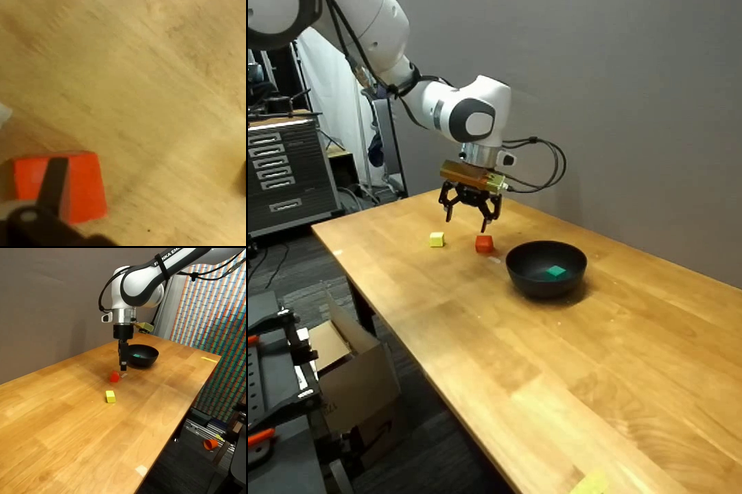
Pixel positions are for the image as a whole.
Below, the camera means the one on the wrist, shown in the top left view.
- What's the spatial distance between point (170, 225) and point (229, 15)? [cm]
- 12.6 centimetres
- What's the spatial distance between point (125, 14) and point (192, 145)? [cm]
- 8.4 centimetres
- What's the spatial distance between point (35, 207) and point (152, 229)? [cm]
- 15.2 centimetres
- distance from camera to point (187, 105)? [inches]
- 9.6 inches
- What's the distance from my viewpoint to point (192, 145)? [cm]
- 25.0 centimetres
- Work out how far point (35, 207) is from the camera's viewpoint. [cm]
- 11.7 centimetres
